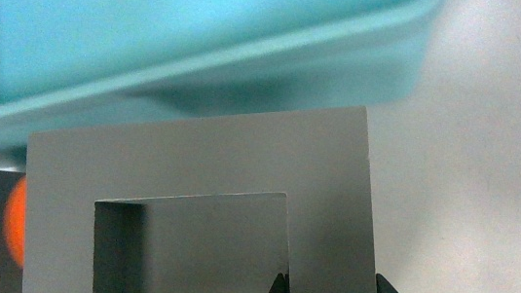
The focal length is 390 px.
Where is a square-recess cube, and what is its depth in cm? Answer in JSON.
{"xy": [166, 226], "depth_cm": 11.0}
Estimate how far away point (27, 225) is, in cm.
9.8
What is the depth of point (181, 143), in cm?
9.6
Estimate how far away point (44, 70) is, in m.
0.27
